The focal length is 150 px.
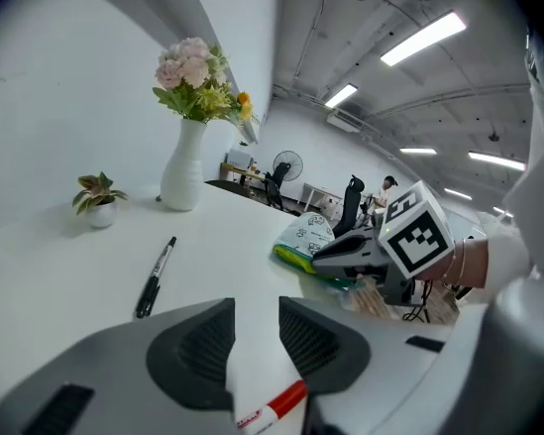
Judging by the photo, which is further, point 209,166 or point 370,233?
point 209,166

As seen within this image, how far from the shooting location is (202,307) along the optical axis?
82 mm

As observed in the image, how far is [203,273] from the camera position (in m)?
0.18

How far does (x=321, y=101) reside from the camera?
346.0 cm

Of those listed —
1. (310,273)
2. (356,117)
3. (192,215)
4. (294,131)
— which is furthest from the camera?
(294,131)

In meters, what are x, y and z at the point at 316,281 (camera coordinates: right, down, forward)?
(0.079, 0.110, 0.243)

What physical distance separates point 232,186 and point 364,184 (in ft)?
5.36

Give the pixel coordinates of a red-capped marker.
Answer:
(272, 410)

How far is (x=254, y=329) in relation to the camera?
0.13 metres

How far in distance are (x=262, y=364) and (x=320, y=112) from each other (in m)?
5.53

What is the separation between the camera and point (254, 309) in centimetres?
15.5

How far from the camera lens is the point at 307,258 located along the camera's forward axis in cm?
25.5

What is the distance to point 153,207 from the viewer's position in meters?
0.28

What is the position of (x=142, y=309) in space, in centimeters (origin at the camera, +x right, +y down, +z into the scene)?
(-11.8, 8.4, 9.4)

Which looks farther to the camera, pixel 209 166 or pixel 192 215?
pixel 209 166

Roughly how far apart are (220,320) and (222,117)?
390 mm

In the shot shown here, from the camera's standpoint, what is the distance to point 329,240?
0.32m

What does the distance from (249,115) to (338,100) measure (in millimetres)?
3648
